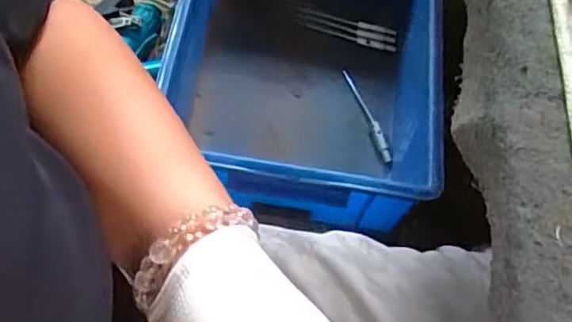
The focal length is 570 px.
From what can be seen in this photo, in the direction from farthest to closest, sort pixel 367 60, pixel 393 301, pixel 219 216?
pixel 367 60, pixel 393 301, pixel 219 216

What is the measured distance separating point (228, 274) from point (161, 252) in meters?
0.03

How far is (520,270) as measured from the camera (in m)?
0.26

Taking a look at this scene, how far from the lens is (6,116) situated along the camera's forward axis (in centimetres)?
20.8

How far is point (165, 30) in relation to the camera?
0.70 m

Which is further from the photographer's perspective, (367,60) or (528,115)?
(367,60)

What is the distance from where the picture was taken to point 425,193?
488mm

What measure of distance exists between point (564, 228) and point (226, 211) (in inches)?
6.38

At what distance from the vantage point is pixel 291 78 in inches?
26.45

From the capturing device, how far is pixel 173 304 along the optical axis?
0.23m

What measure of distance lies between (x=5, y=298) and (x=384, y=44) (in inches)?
23.63

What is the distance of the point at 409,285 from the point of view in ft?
1.32

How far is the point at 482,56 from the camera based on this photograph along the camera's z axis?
356 millimetres

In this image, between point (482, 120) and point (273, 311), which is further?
point (482, 120)

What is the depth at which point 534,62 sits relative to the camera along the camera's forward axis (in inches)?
12.66

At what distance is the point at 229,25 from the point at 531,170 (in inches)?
19.69

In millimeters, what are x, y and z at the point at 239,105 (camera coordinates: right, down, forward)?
(-54, -64, 654)

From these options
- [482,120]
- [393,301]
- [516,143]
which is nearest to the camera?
[516,143]

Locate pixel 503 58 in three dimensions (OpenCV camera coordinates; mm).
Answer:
(128, -60, 333)

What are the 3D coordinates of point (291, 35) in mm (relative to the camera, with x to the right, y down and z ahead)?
(8, -160, 722)

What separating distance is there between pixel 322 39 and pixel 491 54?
393 mm

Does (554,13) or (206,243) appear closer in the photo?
(206,243)
